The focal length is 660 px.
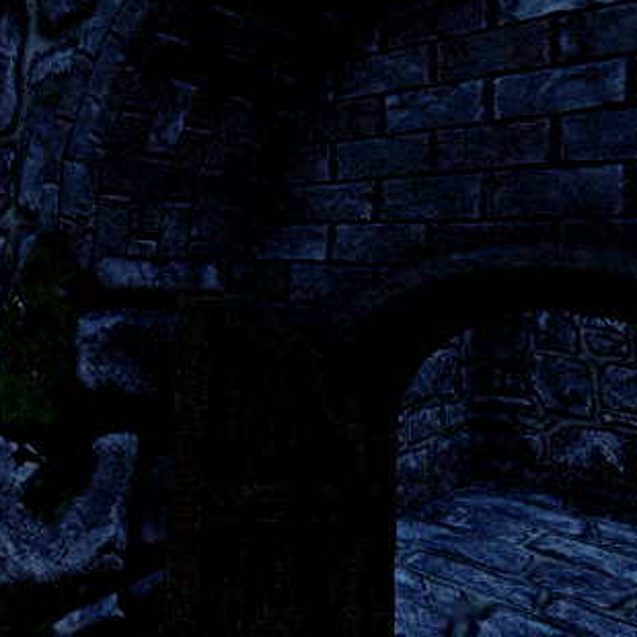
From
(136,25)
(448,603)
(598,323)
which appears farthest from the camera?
(598,323)

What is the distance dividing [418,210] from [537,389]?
7.42 metres

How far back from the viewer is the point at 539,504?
9.22 metres

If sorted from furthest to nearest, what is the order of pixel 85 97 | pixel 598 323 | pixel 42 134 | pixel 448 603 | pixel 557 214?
pixel 598 323
pixel 448 603
pixel 42 134
pixel 557 214
pixel 85 97

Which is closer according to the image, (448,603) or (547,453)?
(448,603)

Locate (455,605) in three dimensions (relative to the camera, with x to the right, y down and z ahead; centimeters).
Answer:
(110, 236, 634)

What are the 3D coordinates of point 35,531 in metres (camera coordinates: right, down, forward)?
(-1.05, 0.77, 2.46)

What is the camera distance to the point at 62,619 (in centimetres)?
256

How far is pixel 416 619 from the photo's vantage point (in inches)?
237

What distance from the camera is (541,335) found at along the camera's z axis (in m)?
9.58

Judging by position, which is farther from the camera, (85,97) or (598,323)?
(598,323)

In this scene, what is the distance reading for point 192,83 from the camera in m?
2.52

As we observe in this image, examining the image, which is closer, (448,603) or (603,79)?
(603,79)

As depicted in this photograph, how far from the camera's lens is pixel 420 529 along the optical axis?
7995mm

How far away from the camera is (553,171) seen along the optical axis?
97.6 inches

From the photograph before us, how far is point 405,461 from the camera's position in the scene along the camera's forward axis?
8.30m

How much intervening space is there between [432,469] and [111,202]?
7118mm

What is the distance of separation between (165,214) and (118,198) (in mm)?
267

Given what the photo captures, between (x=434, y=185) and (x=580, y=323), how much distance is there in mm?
7174

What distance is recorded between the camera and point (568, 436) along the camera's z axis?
31.1ft

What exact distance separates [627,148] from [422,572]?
5417 mm

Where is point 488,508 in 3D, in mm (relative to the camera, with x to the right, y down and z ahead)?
(1969, 2194, 8880)

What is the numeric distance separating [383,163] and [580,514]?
7.33 m
